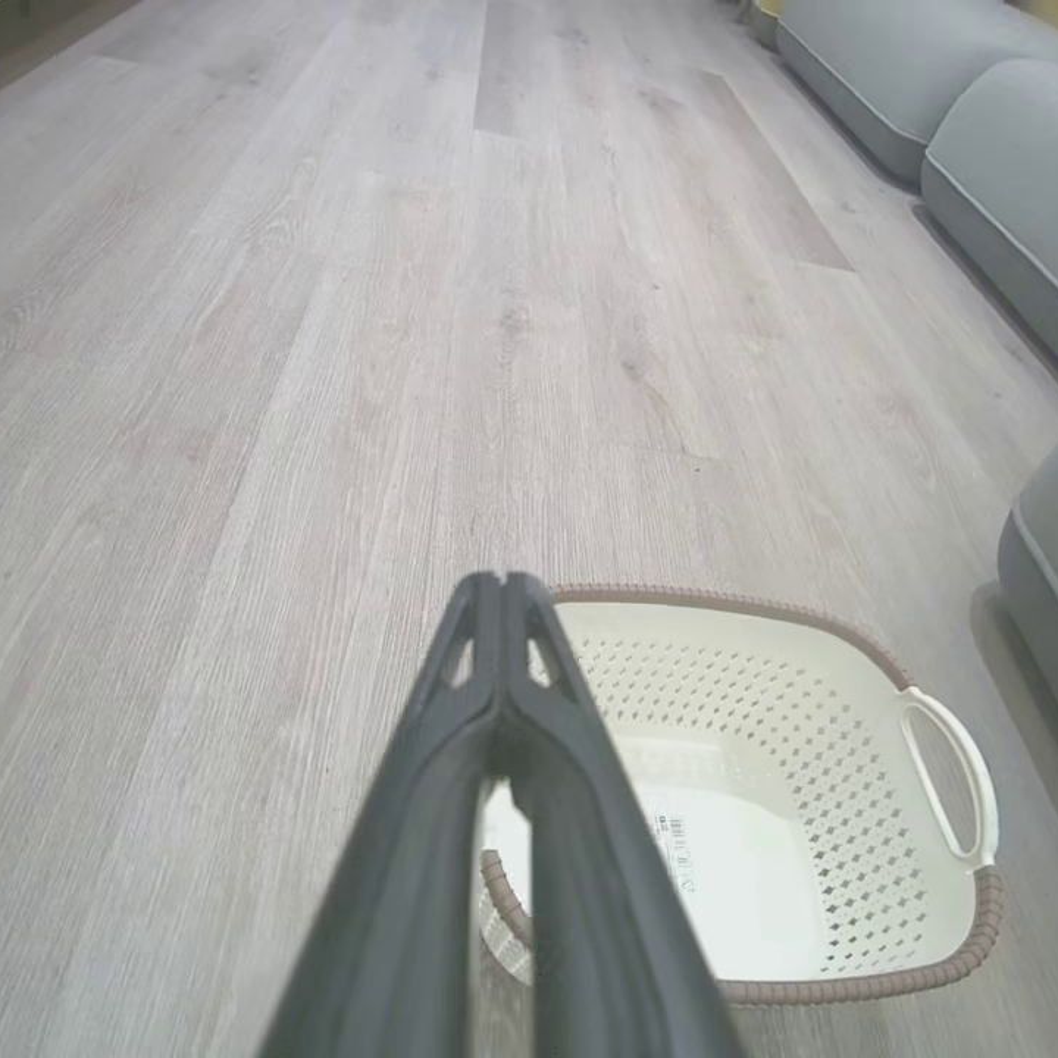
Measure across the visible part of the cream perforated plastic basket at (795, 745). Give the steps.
Actual size ≈ 24.4 cm
Endpoints: (731, 597), (902, 992)
Size in pixels = √((902 − 731)² + (992 − 597)²) = 430 px
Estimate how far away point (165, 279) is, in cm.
91.3
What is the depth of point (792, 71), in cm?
251.1
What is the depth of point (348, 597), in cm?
63.5
